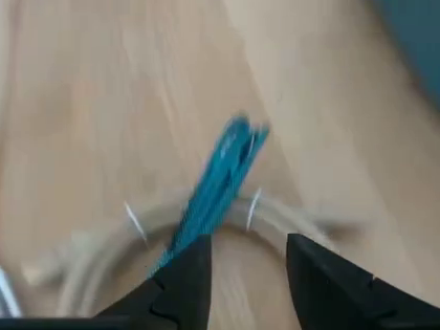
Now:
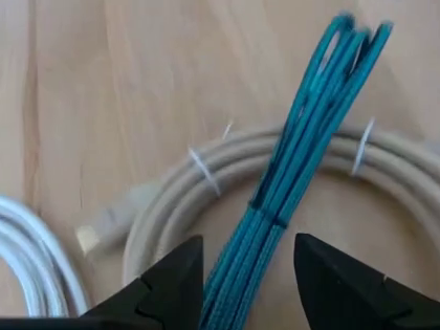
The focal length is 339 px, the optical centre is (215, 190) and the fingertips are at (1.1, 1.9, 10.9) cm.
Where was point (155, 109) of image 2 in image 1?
[102, 169]
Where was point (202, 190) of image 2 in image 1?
[131, 236]
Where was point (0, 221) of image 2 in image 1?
out of view
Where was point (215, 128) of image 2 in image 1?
[149, 188]
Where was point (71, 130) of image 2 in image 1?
[30, 183]
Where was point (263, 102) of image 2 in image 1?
[188, 168]
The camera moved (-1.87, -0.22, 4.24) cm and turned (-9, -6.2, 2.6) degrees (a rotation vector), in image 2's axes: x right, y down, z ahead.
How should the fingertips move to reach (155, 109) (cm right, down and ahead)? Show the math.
Same point in image 1: (102, 169)
Lens distortion: small
Without the rotation = (102, 169) rotated by (9, 6.2, -2.6) degrees = (138, 120)
Shift in x = 138 - 155 = -17 px
Pixels from centre = 138 - 215 = -77 px
Depth = (focal length × move right - pixels from centre × move ahead) / shift = (339 × (-1.87) - (-77) × 4.24) / (-17) = (-633.93 - (-326.48)) / (-17) = -307.45 / (-17) = 18.1 cm
Right of the camera = (x - centre x) × depth / focal length = (155 - 215) × 18.1 / 339 = -3.2 cm
Down from the camera = (y - centre y) × depth / focal length = (109 - 190) × 18.1 / 339 = -4.3 cm
Offset = (right, down, depth) - fingertips = (-3.2, -4.3, 18.1) - (1.1, 1.9, 10.9) = (-4.3, -6.2, 7.2) cm
Between the fingers? no
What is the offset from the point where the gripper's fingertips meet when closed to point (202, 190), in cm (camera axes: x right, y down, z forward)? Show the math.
Same point in image 1: (131, 236)
Lens distortion: small
Without the rotation = (131, 236) rotated by (9, 6.2, -2.6) degrees = (171, 185)
Shift in x = 171 - 202 = -31 px
Pixels from centre = 171 - 215 = -44 px
Depth = (focal length × move right - pixels from centre × move ahead) / shift = (339 × (-1.87) - (-44) × 4.24) / (-31) = (-633.93 - (-186.56)) / (-31) = -447.37 / (-31) = 14.4 cm
Right of the camera = (x - centre x) × depth / focal length = (202 - 215) × 14.4 / 339 = -0.6 cm
Down from the camera = (y - centre y) × depth / focal length = (190 - 190) × 14.4 / 339 = 0.0 cm
Offset = (right, down, depth) - fingertips = (-0.6, 0.0, 14.4) - (1.1, 1.9, 10.9) = (-1.7, -1.9, 3.5) cm
Between the fingers? no
